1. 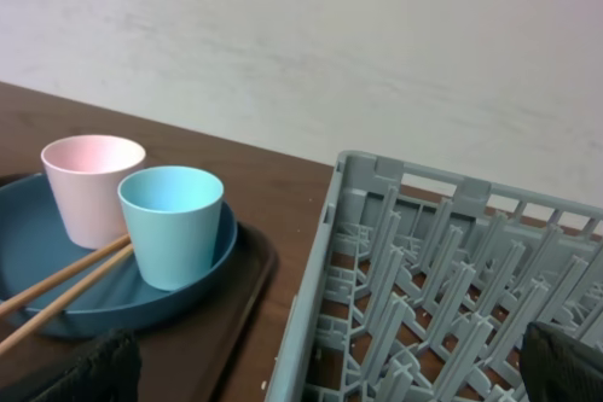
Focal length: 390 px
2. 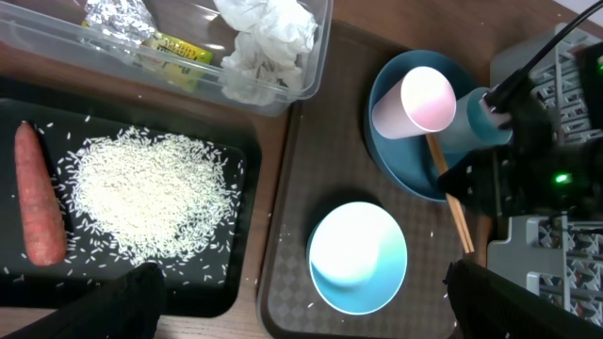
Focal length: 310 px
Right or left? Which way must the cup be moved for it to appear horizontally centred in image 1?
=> right
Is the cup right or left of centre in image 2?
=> right
